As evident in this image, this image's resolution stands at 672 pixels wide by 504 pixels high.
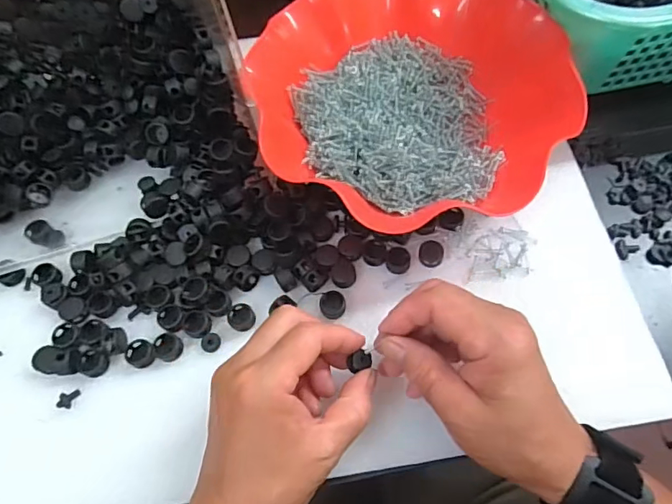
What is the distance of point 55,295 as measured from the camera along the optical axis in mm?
351

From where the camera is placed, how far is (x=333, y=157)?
1.166 feet

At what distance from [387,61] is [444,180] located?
0.421 feet

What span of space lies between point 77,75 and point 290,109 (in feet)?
0.55

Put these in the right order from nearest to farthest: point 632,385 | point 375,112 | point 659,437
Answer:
point 632,385 < point 375,112 < point 659,437

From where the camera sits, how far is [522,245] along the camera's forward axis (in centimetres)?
33.9

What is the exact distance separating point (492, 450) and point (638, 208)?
0.760 ft

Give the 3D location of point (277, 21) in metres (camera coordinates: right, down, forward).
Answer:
(-0.044, -0.173, 0.381)

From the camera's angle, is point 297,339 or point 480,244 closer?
point 297,339

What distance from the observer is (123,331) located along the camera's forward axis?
340 millimetres

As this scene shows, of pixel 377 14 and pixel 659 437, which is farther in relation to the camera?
pixel 659 437

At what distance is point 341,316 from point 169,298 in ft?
0.38

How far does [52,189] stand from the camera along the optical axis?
15.29 inches

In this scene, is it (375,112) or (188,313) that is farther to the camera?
(375,112)

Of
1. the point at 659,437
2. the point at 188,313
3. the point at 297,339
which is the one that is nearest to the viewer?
the point at 297,339

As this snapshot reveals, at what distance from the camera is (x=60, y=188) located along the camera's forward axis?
39.4 centimetres

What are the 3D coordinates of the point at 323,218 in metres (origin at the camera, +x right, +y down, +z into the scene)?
(-0.008, -0.023, 0.355)

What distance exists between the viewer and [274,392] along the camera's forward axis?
0.24 metres

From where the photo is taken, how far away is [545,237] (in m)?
0.34

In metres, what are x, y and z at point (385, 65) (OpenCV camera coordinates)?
(0.040, -0.149, 0.401)

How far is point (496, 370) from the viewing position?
0.749ft

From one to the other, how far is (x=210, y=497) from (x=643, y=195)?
35.1 centimetres

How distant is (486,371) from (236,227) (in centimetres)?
20.1
